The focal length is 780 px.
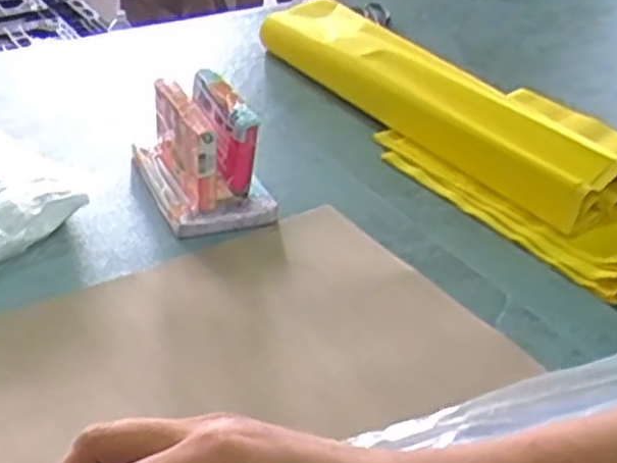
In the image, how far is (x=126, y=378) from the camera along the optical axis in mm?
653

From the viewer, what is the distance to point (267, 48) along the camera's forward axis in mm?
1275

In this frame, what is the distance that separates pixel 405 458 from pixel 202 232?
0.609 metres

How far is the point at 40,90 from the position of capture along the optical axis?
1.123 metres

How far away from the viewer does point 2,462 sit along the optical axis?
0.566 m

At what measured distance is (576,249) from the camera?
902mm

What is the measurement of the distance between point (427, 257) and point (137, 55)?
0.582 m

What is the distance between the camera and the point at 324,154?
102.0 cm

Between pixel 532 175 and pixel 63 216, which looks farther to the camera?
pixel 532 175

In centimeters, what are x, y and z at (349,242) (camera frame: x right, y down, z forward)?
(4.1, 1.2, 86.8)

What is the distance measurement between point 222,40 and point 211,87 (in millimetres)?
420

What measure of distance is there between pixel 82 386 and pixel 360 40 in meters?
0.701

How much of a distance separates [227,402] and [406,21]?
105.6cm

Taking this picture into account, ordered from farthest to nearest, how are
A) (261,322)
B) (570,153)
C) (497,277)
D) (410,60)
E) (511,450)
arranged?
1. (410,60)
2. (570,153)
3. (497,277)
4. (261,322)
5. (511,450)

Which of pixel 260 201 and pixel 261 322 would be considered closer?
pixel 261 322

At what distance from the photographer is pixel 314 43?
3.845 feet

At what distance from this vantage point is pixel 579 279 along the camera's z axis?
2.874 feet

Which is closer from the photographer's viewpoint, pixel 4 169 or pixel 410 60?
pixel 4 169

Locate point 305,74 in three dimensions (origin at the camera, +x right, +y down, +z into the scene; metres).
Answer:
(-0.008, -0.242, 1.234)

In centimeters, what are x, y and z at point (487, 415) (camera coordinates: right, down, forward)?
(6.9, 7.3, 32.9)

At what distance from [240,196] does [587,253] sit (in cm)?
37.2

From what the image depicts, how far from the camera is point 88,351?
66.4 centimetres

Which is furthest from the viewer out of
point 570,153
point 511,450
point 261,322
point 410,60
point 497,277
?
point 410,60
